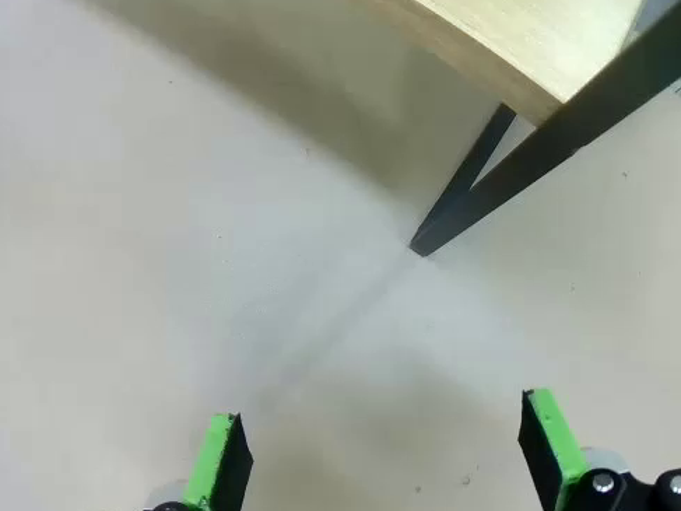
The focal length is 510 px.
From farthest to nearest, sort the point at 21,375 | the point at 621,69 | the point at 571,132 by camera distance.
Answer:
1. the point at 21,375
2. the point at 571,132
3. the point at 621,69

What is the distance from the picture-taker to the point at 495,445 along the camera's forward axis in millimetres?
245

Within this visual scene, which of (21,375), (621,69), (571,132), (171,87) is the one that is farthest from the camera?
(171,87)

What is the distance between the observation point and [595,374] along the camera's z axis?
256 millimetres

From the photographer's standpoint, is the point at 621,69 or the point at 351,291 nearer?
the point at 621,69

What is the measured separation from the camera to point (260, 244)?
0.255m

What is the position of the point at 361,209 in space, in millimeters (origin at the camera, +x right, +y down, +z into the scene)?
(11, -24, 262)

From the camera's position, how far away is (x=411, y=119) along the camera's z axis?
0.897 ft

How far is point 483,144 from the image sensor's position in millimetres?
273

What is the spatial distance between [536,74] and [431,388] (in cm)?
18.2

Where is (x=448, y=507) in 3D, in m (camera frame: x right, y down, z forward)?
(0.055, 0.133, 0.238)

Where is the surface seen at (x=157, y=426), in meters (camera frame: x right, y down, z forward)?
(-0.094, 0.086, 0.234)

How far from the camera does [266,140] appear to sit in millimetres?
265

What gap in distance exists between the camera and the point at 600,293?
264 mm

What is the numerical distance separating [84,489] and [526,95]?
27.0 cm

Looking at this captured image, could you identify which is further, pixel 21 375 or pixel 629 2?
pixel 21 375

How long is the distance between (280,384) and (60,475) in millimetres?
135

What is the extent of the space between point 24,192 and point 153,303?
0.347 feet

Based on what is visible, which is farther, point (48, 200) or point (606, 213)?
point (606, 213)

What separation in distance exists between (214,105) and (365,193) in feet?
0.321

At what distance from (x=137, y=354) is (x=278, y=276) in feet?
0.276

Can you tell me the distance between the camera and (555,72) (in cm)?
10.2

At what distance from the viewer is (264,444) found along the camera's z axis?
23.7cm
